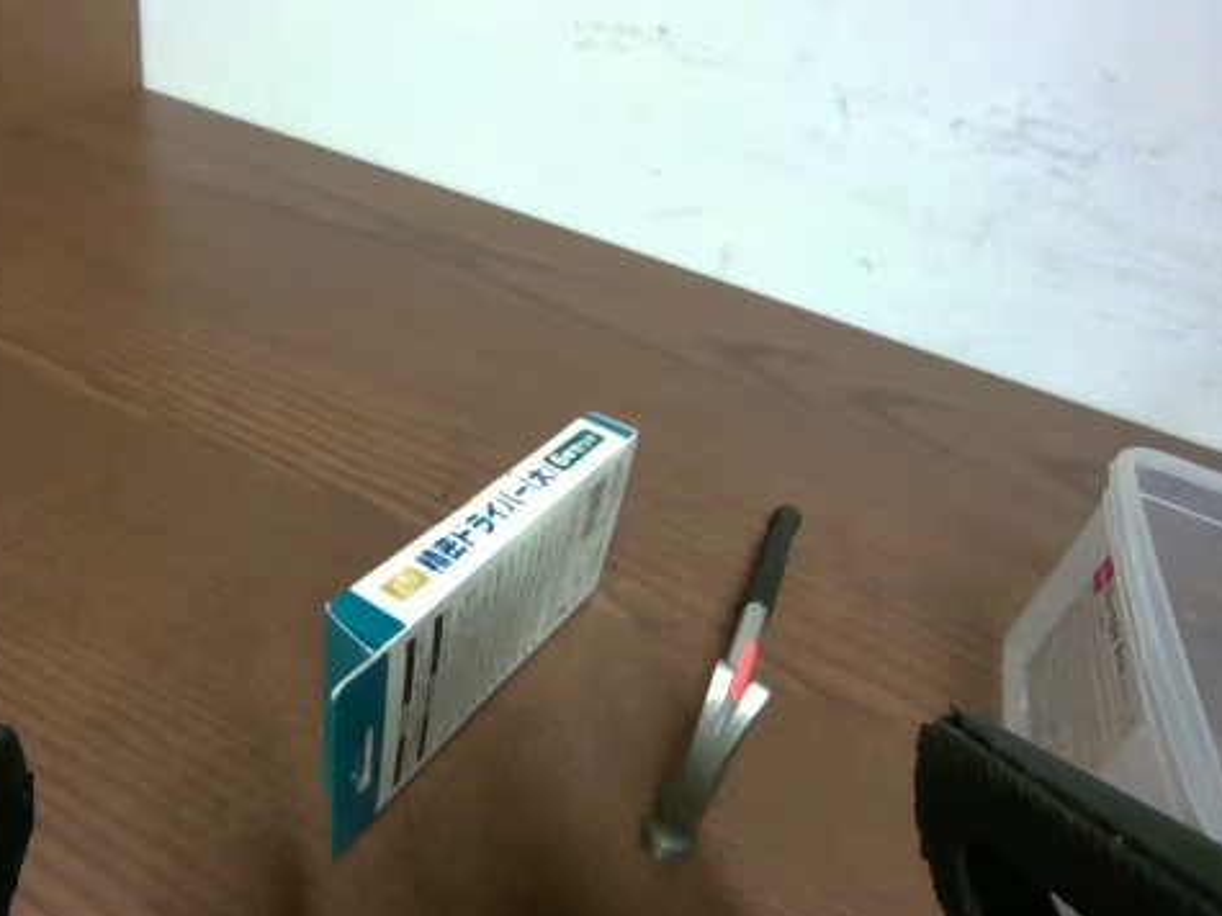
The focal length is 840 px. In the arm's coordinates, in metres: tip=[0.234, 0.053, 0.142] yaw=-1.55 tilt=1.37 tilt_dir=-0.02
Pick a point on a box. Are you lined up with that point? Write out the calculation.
Box: at (474, 618)
Going straight down, the gripper lands: below the image
Offset right in the image ≈ 0.013 m
Offset up in the image ≈ 0.108 m
Image right, in the arm's axes = (cos(yaw), sin(yaw)) = (cos(-1.55), sin(-1.55)) = (0.021, -1.000)
Image up, in the arm's axes = (-sin(yaw), cos(yaw)) = (1.000, 0.021)
Move = offset right × image right + offset up × image up = 0.013 × (0.021, -1.000) + 0.108 × (1.000, 0.021) = (0.108, -0.011) m
Target = tip + move = (0.234, 0.053) + (0.108, -0.011) = (0.342, 0.042) m
Distance to move = √(0.108² + (-0.011)²) = 0.109 m
Lined up (within 0.02 m)? 0.109 ≥ 0.02, so no
